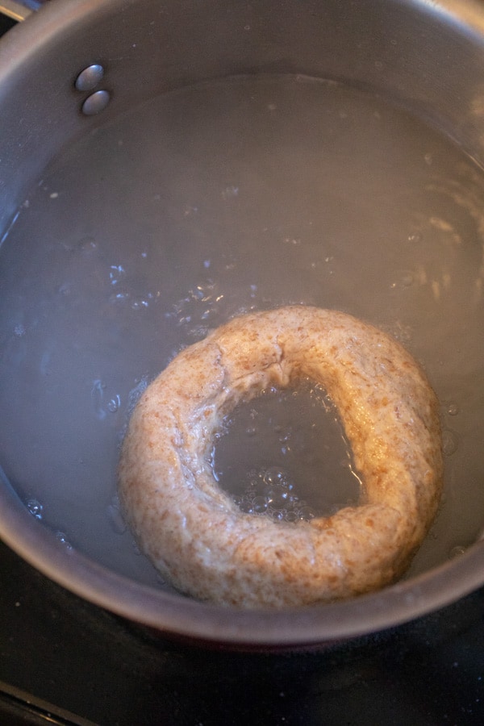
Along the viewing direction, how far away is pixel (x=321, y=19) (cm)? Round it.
Roughly 38 centimeters.
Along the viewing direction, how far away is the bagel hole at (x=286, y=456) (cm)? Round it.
Roughly 35 centimeters.
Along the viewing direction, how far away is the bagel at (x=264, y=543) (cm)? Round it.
Roughly 31 centimeters.
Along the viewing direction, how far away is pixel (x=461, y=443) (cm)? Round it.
Roughly 35 centimeters.
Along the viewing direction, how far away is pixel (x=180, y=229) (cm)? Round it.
Roughly 40 centimeters.
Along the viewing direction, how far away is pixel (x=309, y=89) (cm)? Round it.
Roughly 41 centimeters.
